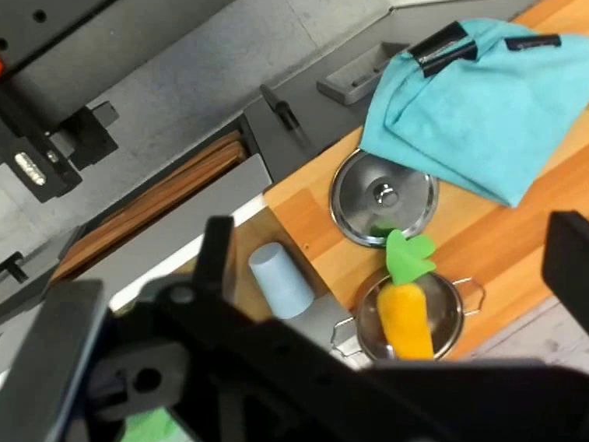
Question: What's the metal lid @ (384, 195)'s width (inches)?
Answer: 4 in

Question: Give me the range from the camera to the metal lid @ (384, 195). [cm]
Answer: 50 cm

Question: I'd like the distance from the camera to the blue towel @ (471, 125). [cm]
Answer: 48 cm

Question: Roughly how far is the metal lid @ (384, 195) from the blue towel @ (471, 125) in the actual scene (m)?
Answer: 0.09 m

